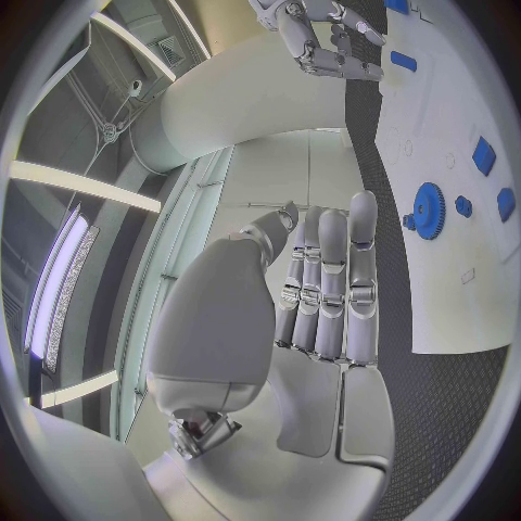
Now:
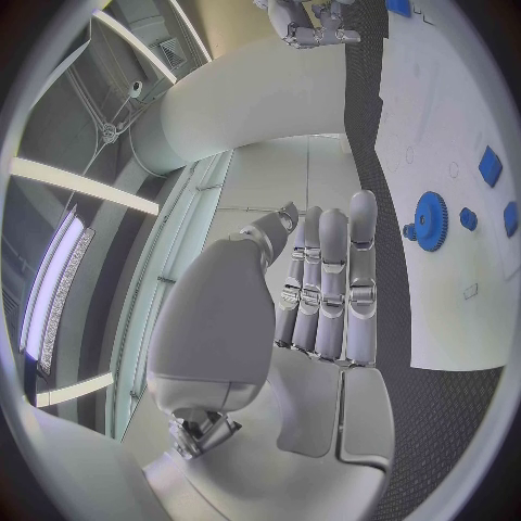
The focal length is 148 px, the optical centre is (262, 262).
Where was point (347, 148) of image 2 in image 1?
[348, 142]
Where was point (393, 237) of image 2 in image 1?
[393, 228]
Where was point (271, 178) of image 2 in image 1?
[273, 173]
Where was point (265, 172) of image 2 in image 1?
[266, 167]
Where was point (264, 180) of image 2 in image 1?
[265, 176]
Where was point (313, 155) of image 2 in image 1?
[313, 150]
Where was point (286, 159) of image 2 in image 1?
[286, 154]
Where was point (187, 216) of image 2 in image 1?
[189, 213]
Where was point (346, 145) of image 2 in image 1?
[347, 140]
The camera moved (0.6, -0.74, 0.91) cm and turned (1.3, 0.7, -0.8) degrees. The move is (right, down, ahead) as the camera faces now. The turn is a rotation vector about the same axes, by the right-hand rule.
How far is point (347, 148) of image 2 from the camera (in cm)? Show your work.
In image 1: (348, 142)
Lens distortion: too large to triangulate
Depth ~ 111.6 cm
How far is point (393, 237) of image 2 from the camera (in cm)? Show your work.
In image 1: (393, 228)
Lens distortion: too large to triangulate
Depth ~ 23.0 cm
